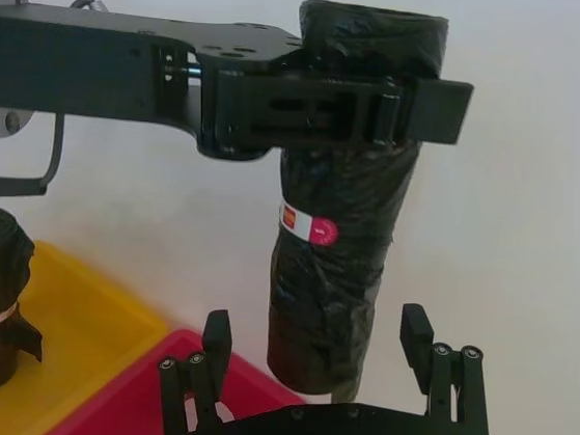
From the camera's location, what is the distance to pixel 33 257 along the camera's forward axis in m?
0.417

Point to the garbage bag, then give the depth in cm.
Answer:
(343, 220), 13.6 cm

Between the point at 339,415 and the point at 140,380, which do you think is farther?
the point at 140,380

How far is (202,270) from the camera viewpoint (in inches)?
14.69

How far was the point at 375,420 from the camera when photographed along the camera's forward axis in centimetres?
10.5

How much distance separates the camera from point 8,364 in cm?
34.1

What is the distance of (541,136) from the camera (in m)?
0.230

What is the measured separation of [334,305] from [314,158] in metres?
0.058

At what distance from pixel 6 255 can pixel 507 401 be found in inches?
14.35

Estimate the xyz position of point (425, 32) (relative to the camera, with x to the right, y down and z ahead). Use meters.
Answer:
(0.037, -0.050, 0.111)

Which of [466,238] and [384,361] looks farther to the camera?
[384,361]

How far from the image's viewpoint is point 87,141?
0.385 meters

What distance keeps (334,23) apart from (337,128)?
2.7 centimetres

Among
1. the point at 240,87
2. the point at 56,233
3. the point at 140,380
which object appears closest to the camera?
the point at 240,87

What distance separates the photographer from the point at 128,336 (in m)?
0.390

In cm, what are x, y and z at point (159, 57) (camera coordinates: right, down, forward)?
(-3.5, -4.3, 11.2)

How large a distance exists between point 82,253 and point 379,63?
410 millimetres

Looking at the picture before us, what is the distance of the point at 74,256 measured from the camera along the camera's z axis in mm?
438
